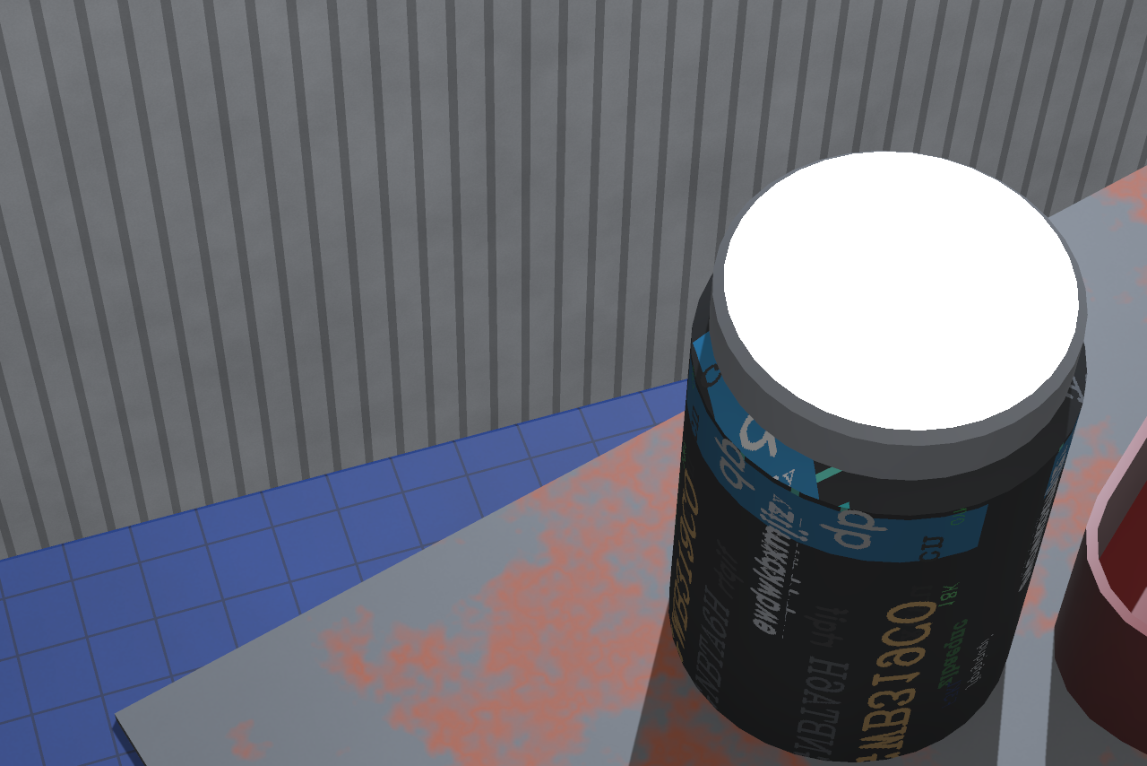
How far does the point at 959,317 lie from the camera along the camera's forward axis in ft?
1.586

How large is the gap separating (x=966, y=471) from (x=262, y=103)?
1.983 ft

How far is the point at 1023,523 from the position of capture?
502mm

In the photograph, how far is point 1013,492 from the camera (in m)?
0.487

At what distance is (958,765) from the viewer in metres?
0.565

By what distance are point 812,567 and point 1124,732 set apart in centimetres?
10.6

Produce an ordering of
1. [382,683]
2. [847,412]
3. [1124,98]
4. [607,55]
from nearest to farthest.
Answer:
1. [847,412]
2. [382,683]
3. [607,55]
4. [1124,98]

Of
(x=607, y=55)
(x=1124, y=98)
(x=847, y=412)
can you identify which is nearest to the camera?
(x=847, y=412)

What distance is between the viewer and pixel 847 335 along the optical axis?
481mm

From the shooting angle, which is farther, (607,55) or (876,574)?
(607,55)

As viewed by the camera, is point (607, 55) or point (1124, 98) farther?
point (1124, 98)

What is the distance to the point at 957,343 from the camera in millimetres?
480

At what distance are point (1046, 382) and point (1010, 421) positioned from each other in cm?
1.1

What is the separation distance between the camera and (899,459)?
1.550 ft

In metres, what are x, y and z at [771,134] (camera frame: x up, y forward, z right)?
(0.110, 1.158, 0.087)

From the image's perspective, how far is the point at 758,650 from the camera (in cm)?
53.5

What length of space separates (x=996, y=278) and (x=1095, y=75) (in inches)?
29.17

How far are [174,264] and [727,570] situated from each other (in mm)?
612

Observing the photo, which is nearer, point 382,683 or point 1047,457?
point 1047,457

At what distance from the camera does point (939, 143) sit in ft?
3.949

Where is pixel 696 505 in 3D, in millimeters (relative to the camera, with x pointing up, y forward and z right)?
(-24, 523, 25)

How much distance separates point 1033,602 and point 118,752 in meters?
0.206

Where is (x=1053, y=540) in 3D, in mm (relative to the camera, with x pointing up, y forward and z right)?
(-36, 600, 110)
